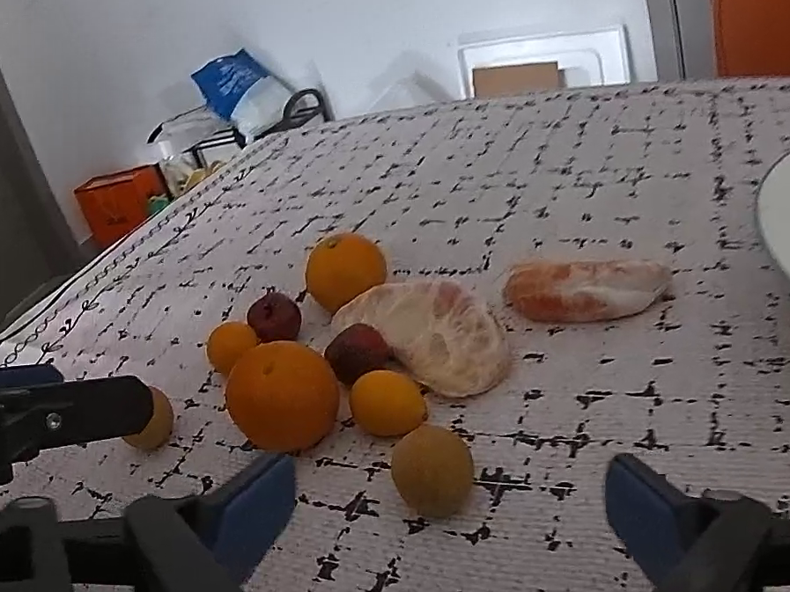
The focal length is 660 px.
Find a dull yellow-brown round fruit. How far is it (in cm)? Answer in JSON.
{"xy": [431, 470], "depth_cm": 18.7}
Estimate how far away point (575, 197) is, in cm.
33.9
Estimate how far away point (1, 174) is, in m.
2.17
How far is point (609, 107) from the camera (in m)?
0.46
